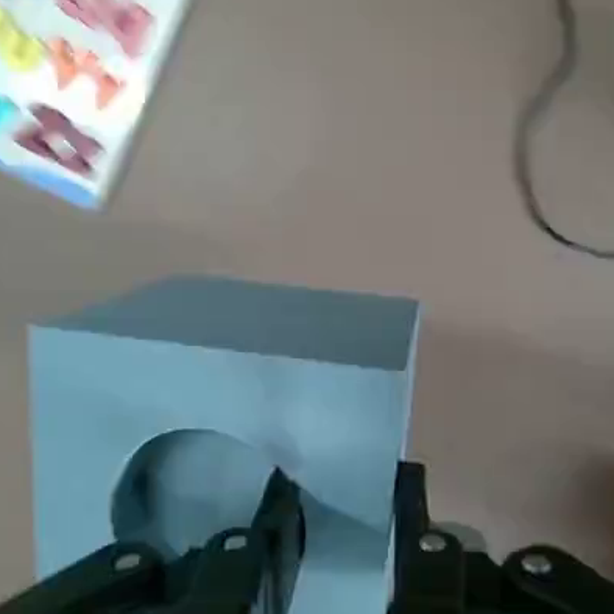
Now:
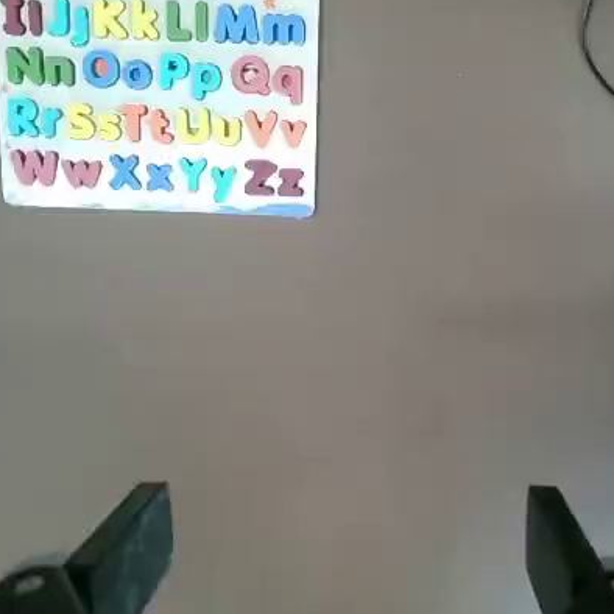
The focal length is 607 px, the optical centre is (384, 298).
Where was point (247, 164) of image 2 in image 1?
[31, 104]
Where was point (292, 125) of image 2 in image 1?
[110, 80]
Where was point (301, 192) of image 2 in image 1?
[90, 173]
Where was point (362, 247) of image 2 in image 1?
[142, 275]
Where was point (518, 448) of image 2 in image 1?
hidden
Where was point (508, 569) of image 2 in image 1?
out of view
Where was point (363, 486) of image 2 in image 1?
[22, 592]
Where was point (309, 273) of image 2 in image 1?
[59, 281]
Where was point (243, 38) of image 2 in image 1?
out of view
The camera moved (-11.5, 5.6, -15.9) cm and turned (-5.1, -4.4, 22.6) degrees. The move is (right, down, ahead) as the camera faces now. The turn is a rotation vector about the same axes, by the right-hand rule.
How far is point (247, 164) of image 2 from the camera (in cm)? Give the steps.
Match in image 1: (31, 104)
Lens distortion: small
Without the rotation = (31, 104) rotated by (5.1, 4.4, -22.6) degrees = (27, 195)
Parallax in x = 27 − 247 = -220 px
Pixels from centre = 27 − 384 = -357 px
Depth = (focal length × move right − pixels from centre × move ahead) / parallax = (607 × (-11.5) − (-357) × (-15.9)) / (-220) = (-6980.5 − 5676.3) / (-220) = -12656.8 / (-220) = 57.5 cm
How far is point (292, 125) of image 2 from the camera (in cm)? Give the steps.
Match in image 1: (110, 80)
Lens distortion: small
Without the rotation = (110, 80) rotated by (5.1, 4.4, -22.6) degrees = (85, 142)
Parallax in x = 85 − 292 = -207 px
Pixels from centre = 85 − 384 = -299 px
Depth = (focal length × move right − pixels from centre × move ahead) / parallax = (607 × (-11.5) − (-299) × (-15.9)) / (-207) = (-6980.5 − 4754.1) / (-207) = -11734.6 / (-207) = 56.7 cm
